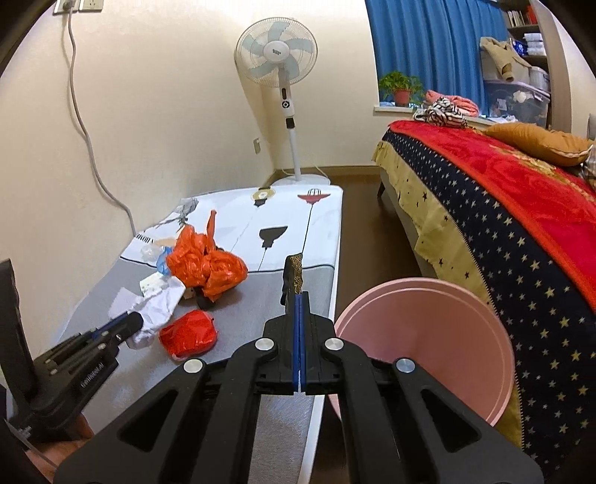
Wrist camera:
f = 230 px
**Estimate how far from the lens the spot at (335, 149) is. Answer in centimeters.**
Somewhere near 146.5 cm.

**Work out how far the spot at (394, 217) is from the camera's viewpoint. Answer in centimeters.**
The spot at (394, 217) sits about 110.1 cm away.

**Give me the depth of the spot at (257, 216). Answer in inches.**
Estimated at 19.7 in.

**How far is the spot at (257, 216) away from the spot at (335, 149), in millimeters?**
Best guess: 1184 mm.

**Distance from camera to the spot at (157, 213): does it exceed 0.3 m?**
yes

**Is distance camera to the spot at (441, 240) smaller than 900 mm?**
yes

